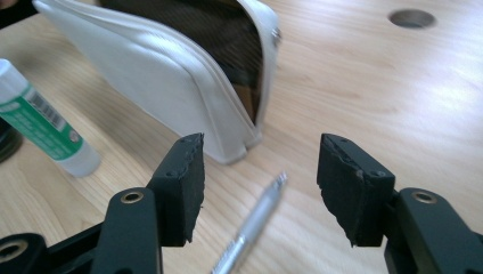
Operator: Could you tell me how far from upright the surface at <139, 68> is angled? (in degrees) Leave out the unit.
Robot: 7
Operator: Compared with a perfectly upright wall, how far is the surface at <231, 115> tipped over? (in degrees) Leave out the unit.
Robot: 1
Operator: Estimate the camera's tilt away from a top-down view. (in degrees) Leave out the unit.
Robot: 40
